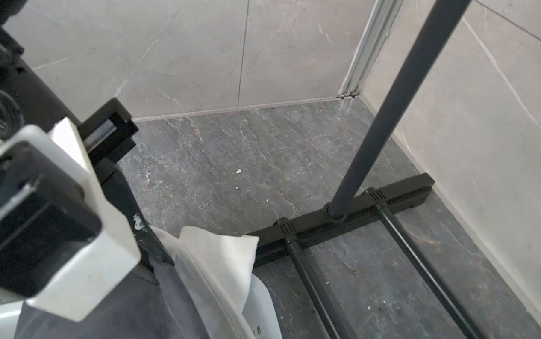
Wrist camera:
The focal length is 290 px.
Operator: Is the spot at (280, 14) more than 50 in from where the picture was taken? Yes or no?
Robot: No.
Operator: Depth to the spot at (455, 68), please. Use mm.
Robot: 511 mm.
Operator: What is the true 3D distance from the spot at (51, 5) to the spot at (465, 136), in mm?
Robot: 674 mm.
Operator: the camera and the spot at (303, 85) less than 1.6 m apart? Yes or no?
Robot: Yes.
